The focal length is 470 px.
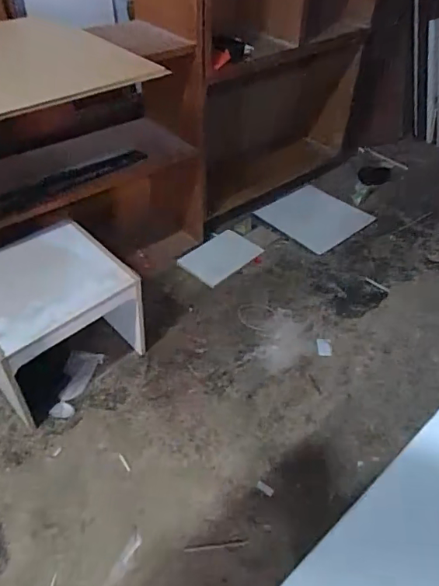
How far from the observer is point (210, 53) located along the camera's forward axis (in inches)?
67.22

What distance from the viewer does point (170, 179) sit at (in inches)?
72.44

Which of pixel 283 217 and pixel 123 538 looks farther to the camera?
pixel 283 217

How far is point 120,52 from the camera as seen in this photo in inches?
53.65

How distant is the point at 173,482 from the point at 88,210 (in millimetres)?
1136

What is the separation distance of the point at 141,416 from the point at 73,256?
0.535 meters

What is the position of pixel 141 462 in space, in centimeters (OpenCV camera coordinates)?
(-22.2, 48.1, 139.5)

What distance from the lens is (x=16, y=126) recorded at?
5.403 feet

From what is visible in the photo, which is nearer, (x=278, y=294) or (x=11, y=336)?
(x=11, y=336)

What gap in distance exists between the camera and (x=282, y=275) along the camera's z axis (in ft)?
6.384

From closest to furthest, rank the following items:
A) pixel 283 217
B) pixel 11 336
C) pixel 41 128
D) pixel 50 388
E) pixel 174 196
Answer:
pixel 11 336 → pixel 50 388 → pixel 41 128 → pixel 174 196 → pixel 283 217

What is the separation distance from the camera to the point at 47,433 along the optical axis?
1.418 meters

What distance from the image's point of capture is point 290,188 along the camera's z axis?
2372 mm

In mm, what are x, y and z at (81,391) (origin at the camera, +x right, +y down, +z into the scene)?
(-432, 302, 1503)

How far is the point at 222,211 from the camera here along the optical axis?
2.148m

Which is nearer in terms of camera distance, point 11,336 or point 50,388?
point 11,336

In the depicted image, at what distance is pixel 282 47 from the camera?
168.9 centimetres

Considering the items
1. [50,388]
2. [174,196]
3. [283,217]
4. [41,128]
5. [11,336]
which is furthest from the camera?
[283,217]

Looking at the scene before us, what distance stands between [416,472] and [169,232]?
5.174 ft

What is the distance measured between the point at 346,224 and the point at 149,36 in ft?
4.005

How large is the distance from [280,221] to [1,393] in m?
1.349

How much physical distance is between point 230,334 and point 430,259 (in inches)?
41.20

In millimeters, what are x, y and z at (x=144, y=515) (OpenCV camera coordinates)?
(-194, 579, 1284)
